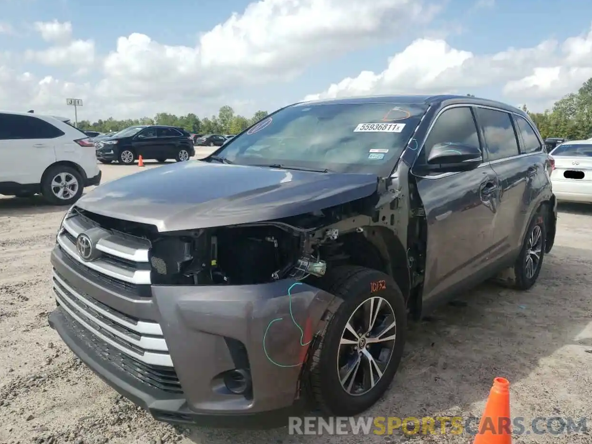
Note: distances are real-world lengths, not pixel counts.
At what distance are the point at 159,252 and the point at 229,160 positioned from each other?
1574mm

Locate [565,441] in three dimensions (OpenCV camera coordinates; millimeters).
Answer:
(1402, 1141, 2590)

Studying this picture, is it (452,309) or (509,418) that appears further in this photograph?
(452,309)

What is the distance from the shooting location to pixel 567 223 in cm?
899

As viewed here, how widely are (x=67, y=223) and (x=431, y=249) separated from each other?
224 centimetres

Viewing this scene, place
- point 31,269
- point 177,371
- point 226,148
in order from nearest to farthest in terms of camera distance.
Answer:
1. point 177,371
2. point 226,148
3. point 31,269

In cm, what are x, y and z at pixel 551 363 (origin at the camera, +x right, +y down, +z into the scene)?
(177, 98, 345)

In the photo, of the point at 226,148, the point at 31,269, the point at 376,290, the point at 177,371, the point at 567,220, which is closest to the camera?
the point at 177,371

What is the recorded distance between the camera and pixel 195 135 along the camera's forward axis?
172 feet

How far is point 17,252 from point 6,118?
3824mm

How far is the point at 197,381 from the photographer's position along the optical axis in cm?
217

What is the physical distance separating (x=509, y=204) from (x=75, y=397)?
355cm

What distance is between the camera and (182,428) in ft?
8.70

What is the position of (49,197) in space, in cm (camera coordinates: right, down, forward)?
(-455, -45, 922)

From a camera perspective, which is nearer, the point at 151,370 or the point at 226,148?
the point at 151,370

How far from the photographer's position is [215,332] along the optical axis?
2.13 meters

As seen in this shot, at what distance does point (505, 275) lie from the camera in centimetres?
484

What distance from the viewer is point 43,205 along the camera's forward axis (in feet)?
31.1

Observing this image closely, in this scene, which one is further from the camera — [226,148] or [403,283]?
[226,148]

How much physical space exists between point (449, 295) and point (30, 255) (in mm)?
4860

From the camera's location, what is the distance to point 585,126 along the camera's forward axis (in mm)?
68749

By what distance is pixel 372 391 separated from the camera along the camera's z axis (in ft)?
9.09

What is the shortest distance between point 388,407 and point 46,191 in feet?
27.0
